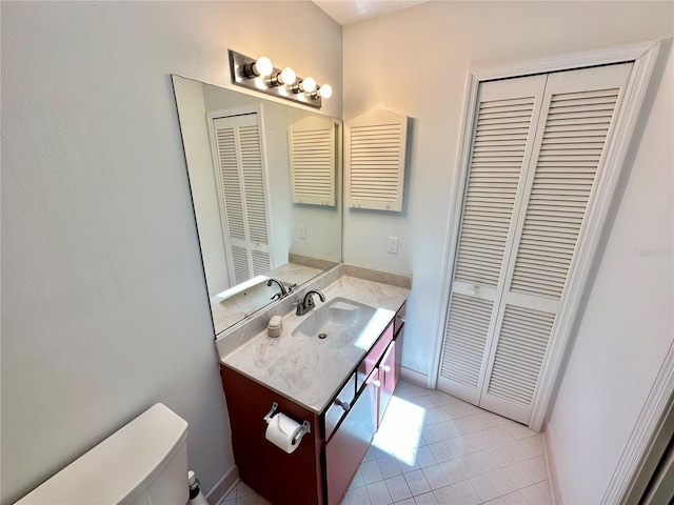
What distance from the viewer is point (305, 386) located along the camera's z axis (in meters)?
1.06

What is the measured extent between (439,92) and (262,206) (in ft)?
3.69

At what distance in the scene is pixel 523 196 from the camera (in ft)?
4.64

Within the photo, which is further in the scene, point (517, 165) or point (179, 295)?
point (517, 165)

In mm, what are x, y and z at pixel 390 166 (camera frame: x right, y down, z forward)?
(321, -519, 1668)

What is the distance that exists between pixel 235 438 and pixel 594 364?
1.69m

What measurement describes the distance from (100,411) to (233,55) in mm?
1315

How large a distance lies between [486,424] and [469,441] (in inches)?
7.8

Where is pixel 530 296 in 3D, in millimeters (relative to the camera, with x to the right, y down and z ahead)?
(1078, 244, 1540)

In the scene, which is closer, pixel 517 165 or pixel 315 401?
pixel 315 401

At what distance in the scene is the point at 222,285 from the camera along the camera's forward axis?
121 centimetres

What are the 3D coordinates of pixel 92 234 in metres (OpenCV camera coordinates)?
(-0.68, -0.05, 0.77)

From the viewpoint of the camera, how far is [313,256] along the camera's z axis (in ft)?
5.95

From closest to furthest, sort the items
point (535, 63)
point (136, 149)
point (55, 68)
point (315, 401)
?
point (55, 68), point (136, 149), point (315, 401), point (535, 63)

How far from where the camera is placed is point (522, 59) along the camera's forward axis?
1.28 m

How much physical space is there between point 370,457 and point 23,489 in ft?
4.74

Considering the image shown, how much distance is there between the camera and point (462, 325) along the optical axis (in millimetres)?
1795

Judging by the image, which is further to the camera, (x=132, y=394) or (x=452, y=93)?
(x=452, y=93)

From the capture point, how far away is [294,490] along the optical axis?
1197mm

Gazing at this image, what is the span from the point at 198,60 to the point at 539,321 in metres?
2.03

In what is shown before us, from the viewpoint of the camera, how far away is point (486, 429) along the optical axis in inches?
69.5

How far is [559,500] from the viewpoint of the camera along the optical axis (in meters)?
1.34

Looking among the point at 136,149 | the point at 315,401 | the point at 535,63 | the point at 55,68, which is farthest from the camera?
the point at 535,63
